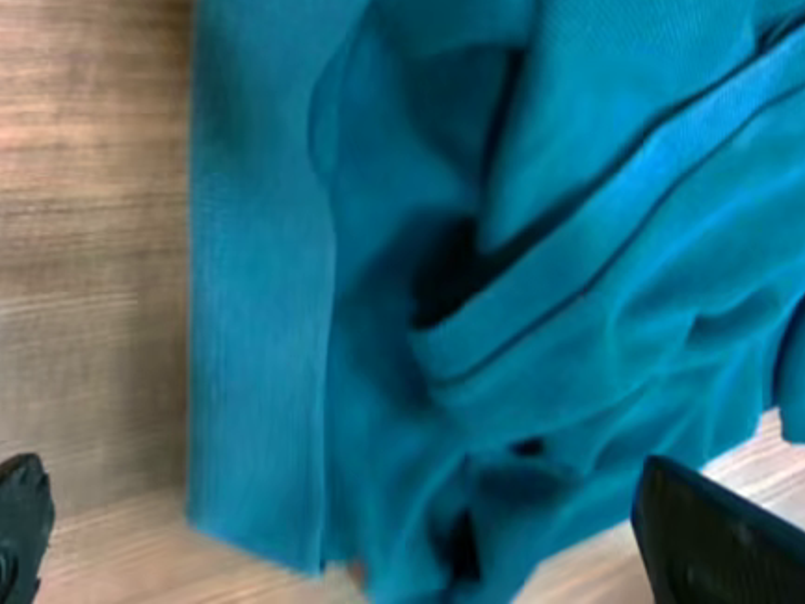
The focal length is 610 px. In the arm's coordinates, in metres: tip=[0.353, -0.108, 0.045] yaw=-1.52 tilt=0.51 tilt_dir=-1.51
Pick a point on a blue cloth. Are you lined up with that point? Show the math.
Blue cloth: at (566, 212)
Where the gripper would land: (241, 344)
Gap right in the image: about 0.085 m
Gap up in the image: about 0.019 m
Image right, in the arm's axes = (cos(yaw), sin(yaw)) = (cos(-1.52), sin(-1.52)) = (0.051, -0.999)
Image up, in the arm's axes = (-sin(yaw), cos(yaw)) = (0.999, 0.051)
Move = gap right * image right + gap up * image up = 0.085 * (0.051, -0.999) + 0.019 * (0.999, 0.051) = (0.023, -0.084) m
Goal = tip + move = (0.353, -0.108) + (0.023, -0.084) = (0.376, -0.192) m
Length of the move = sqrt(0.023^2 + (-0.084)^2) = 0.087 m
Lined up (within 0.02 m)? 0.087 >= 0.02, so no
